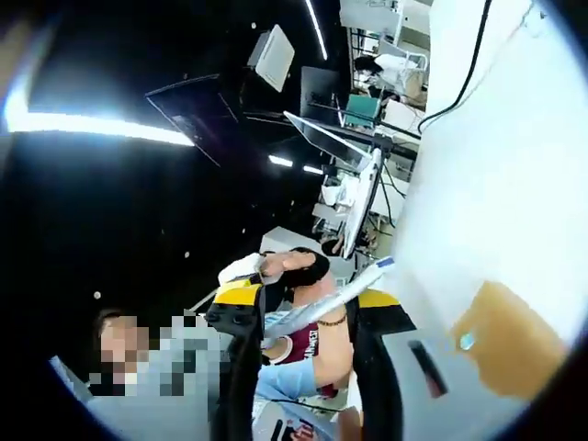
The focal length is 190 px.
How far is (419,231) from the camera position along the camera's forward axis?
0.927 ft

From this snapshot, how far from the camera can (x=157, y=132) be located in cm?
149.4

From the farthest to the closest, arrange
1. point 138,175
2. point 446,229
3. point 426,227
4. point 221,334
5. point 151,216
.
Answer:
point 151,216
point 138,175
point 426,227
point 446,229
point 221,334

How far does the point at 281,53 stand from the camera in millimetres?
2704

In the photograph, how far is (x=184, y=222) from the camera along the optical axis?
107.55 inches

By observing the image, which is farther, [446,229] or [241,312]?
[446,229]

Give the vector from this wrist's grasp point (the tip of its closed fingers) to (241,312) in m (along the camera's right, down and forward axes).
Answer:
(-0.040, -0.006, -0.051)

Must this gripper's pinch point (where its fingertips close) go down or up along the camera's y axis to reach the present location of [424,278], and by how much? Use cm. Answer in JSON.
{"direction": "down", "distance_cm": 4.1}

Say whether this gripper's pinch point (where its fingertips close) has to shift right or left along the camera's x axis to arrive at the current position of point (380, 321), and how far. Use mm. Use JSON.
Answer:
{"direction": "right", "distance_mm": 22}

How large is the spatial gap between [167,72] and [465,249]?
8.600 ft

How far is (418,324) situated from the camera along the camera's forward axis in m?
0.167

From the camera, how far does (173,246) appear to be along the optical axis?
2633 mm

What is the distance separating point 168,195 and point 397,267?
9.320ft

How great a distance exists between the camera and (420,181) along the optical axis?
1.148ft

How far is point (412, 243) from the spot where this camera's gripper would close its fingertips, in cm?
24.8

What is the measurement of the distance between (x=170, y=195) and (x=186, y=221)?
63.4 centimetres

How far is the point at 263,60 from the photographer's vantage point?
8.022 ft

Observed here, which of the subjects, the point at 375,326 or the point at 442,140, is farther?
the point at 442,140

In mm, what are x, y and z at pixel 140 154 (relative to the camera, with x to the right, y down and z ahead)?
(-1882, -587, 1611)

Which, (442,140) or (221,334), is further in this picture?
(442,140)

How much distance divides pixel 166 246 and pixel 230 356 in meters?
3.298

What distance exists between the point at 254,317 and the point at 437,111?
45.1cm

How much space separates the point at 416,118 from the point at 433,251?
75.77 inches

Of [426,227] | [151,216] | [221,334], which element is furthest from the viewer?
[151,216]

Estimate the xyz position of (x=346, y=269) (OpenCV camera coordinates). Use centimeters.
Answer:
(106.7, 155.3, 446.6)

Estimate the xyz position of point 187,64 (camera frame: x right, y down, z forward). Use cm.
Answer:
(-139.4, -170.9, 158.6)

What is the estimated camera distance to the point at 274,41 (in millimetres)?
2351
